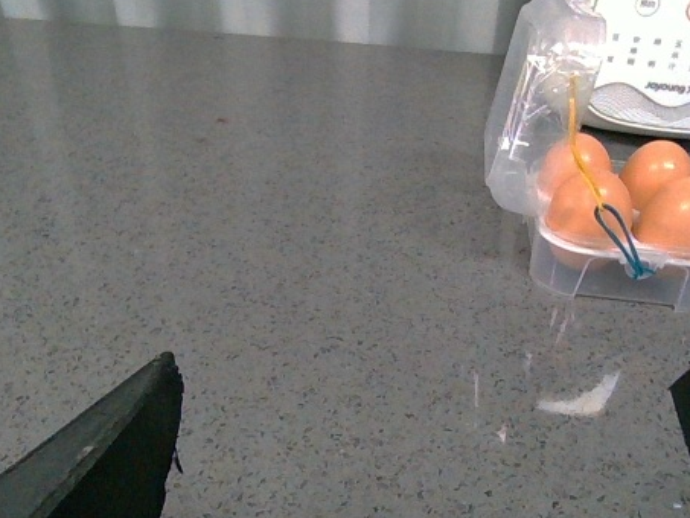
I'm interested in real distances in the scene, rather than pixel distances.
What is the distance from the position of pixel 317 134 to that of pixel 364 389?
0.943ft

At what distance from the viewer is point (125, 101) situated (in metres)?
0.557

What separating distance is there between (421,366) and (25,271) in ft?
0.716

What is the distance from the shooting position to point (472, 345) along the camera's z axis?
0.956ft

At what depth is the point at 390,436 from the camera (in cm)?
24.6

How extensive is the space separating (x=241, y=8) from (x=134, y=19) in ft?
0.468

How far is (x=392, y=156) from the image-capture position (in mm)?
473

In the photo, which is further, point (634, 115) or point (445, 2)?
point (445, 2)

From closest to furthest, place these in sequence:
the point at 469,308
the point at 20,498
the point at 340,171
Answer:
the point at 20,498, the point at 469,308, the point at 340,171

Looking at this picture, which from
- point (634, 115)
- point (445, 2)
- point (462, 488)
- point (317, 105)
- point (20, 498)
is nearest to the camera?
point (20, 498)

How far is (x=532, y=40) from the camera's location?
30.3 centimetres

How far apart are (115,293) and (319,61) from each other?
449 millimetres

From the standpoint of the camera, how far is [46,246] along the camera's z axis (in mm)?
355

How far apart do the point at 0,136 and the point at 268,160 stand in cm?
21.4

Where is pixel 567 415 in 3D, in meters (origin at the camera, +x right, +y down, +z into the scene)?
(0.095, 0.067, 0.255)

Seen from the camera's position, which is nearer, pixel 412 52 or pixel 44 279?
pixel 44 279

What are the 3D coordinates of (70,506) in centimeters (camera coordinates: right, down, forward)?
(-3.1, 2.8, 7.1)

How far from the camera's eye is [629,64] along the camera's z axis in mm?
461

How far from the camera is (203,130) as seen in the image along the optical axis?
1.658 feet

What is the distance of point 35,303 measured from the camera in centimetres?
31.2

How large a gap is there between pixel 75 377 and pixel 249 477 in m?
0.096

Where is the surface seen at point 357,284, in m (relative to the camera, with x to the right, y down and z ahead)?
(0.007, 0.013, 0.330)
